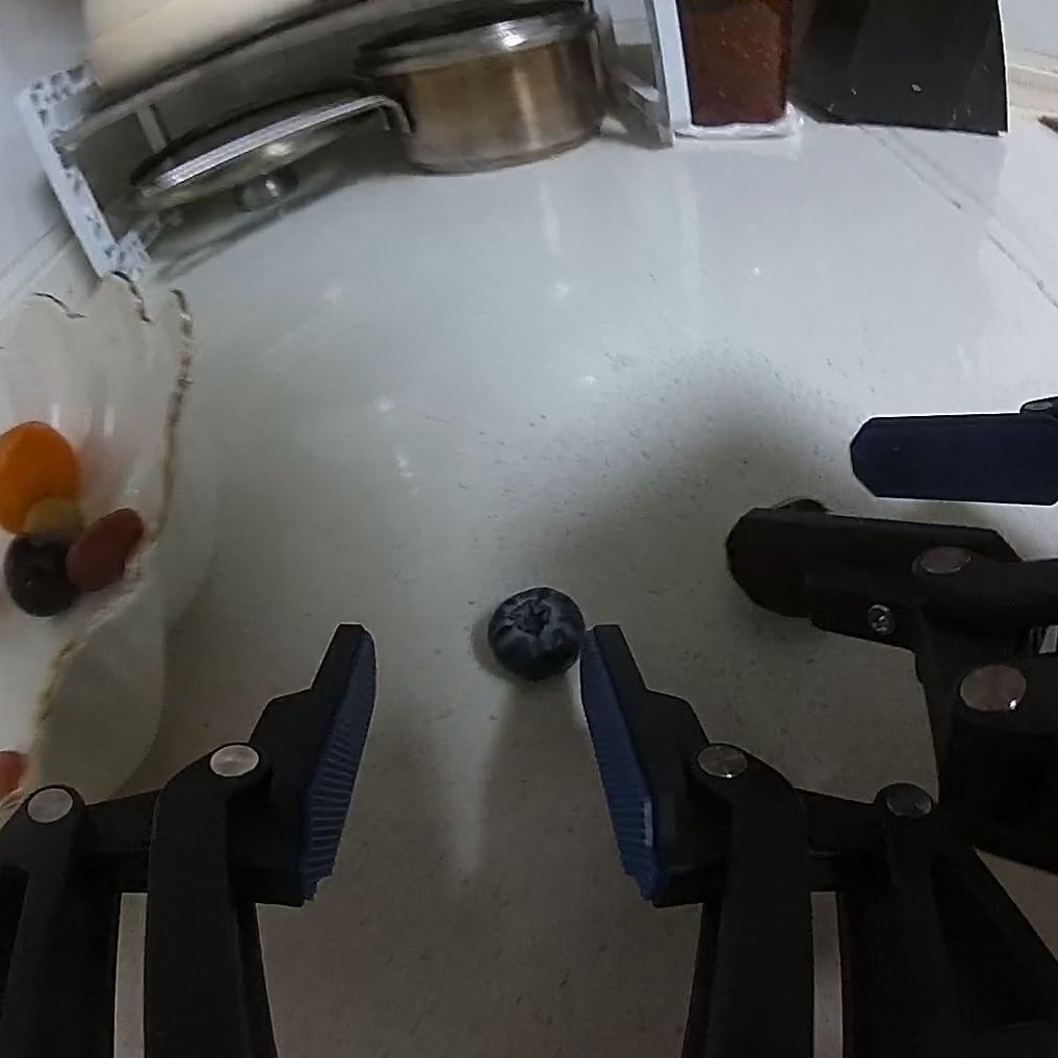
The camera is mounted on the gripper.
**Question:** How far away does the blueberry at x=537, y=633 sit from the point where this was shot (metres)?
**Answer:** 0.138

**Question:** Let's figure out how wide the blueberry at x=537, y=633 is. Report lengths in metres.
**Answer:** 0.022

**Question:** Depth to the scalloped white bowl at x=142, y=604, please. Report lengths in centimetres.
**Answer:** 11.2

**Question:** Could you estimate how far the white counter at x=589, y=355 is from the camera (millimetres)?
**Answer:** 223

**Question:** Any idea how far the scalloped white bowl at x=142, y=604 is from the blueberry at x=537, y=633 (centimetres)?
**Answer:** 8.4

